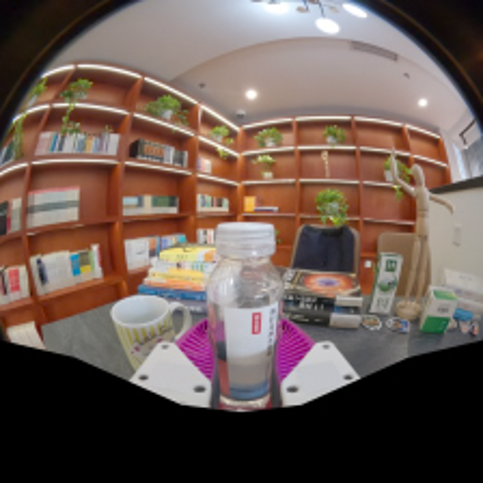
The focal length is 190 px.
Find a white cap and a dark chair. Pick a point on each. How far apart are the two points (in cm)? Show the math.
White cap: at (244, 236), depth ≈ 10.8 cm
Dark chair: at (326, 249), depth ≈ 89.1 cm
Gap across the image ≈ 42.7 cm
Depth gap = 89.1 - 10.8 = 78.3 cm
Distance = sqrt(gap across the image^2 + depth gap^2) = sqrt(42.7^2 + 78.3^2) = 89.2 cm
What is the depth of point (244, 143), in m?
2.45
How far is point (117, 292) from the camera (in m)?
1.23
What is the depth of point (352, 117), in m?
1.63
